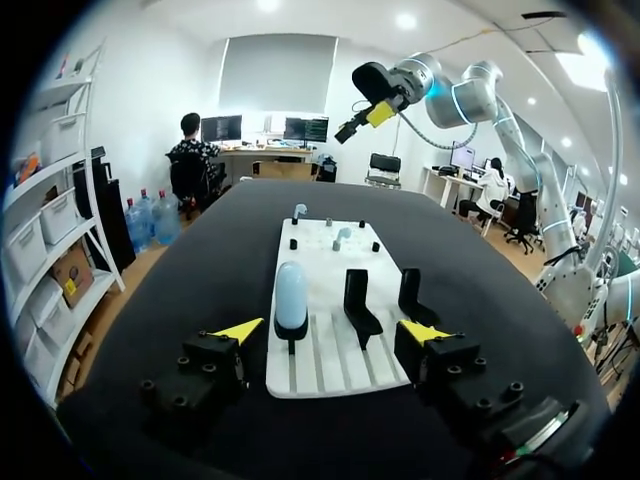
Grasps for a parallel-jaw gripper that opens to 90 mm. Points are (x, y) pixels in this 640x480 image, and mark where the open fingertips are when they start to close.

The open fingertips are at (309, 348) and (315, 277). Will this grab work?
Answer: No

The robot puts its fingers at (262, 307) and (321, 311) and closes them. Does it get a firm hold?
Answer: Yes

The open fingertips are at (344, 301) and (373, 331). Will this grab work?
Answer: No

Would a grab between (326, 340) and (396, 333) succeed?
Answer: Yes

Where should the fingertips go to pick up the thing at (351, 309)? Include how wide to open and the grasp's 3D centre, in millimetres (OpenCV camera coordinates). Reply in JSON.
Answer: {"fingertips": [[334, 317], [379, 314]], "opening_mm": 43, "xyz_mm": [25, 65, 181]}

